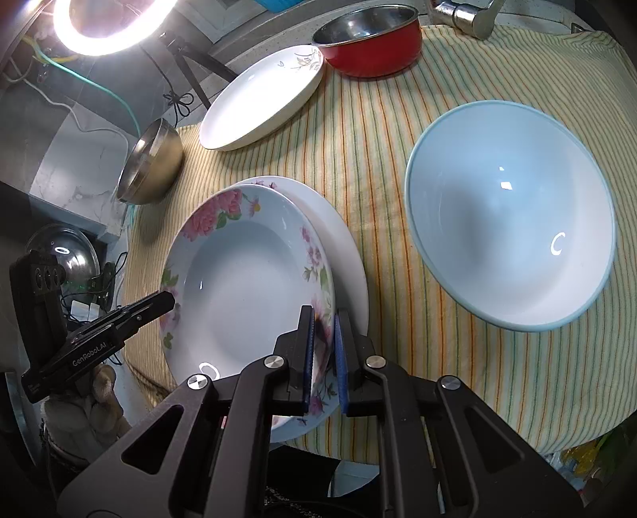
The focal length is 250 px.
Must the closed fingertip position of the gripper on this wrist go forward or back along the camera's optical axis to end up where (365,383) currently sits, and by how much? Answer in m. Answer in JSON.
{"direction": "back", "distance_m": 0.056}

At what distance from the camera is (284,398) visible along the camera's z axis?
0.219 feet

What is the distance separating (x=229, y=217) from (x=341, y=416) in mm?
169

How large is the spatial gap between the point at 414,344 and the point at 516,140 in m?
0.131

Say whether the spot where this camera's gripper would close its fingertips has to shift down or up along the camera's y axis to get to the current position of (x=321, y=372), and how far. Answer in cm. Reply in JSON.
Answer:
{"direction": "down", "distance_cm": 2.5}

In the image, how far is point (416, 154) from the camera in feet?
0.327

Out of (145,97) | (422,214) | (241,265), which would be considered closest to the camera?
(422,214)

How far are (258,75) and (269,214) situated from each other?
0.847 ft

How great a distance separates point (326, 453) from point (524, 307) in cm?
15.8

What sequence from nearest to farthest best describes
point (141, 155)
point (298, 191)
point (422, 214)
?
1. point (422, 214)
2. point (298, 191)
3. point (141, 155)

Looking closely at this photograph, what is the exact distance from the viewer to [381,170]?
6.66 inches

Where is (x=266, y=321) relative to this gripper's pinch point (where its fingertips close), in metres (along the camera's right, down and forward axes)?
(-0.039, 0.011, 0.038)

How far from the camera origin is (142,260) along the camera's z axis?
317mm

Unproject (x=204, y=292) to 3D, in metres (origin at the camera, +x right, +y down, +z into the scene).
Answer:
(-0.103, 0.034, 0.200)

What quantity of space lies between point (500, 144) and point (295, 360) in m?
0.142

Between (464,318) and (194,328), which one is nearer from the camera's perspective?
(464,318)

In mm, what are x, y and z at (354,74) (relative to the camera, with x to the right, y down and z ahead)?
(32, -170, 188)

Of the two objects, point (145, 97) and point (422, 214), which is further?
point (145, 97)

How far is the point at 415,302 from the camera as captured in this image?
0.455 ft

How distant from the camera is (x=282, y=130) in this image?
0.227 meters

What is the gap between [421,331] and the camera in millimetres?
133

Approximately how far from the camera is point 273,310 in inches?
6.54

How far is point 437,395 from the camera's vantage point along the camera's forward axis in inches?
2.48

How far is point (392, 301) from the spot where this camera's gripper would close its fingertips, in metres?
0.046

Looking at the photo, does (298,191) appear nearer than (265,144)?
Yes

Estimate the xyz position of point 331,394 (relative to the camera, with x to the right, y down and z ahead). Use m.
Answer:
(0.006, 0.076, 0.119)

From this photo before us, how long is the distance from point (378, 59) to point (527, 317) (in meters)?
0.212
